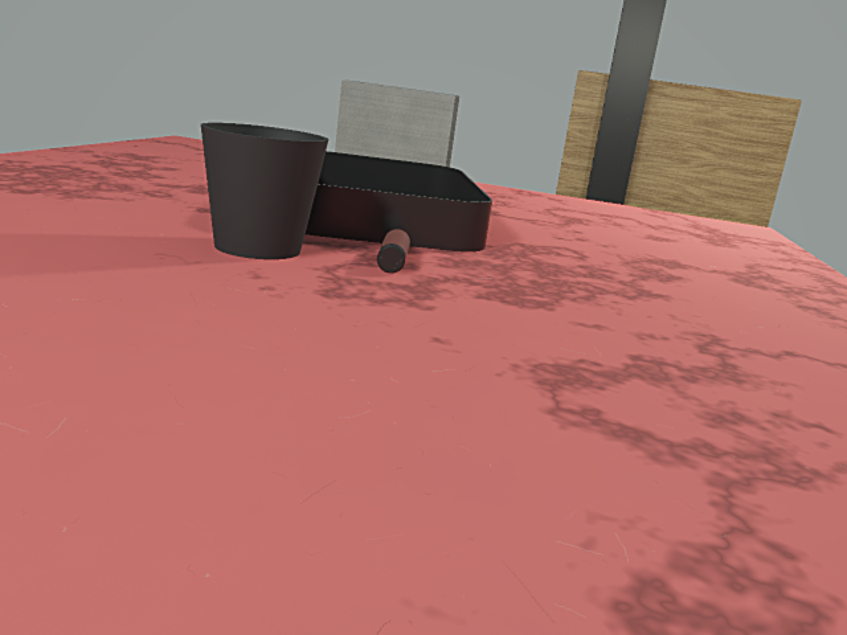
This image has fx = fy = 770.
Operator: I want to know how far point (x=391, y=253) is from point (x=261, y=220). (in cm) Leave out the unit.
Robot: 8.5
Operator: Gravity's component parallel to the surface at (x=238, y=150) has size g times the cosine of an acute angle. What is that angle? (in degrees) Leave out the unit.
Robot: 9
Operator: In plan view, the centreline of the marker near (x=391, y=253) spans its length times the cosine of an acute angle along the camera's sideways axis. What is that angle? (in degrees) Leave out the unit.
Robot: 88
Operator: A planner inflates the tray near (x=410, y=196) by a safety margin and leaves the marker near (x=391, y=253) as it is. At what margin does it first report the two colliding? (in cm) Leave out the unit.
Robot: 0.6
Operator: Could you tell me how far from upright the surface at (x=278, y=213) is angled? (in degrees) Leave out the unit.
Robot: 9
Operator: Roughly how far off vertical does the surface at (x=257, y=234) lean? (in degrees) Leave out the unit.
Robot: 9
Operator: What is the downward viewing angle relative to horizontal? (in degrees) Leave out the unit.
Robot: 17
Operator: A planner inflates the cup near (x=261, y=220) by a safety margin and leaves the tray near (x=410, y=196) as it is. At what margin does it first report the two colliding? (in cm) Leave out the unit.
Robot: 3.3
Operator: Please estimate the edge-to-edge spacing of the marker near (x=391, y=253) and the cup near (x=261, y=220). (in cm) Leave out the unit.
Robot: 5.1
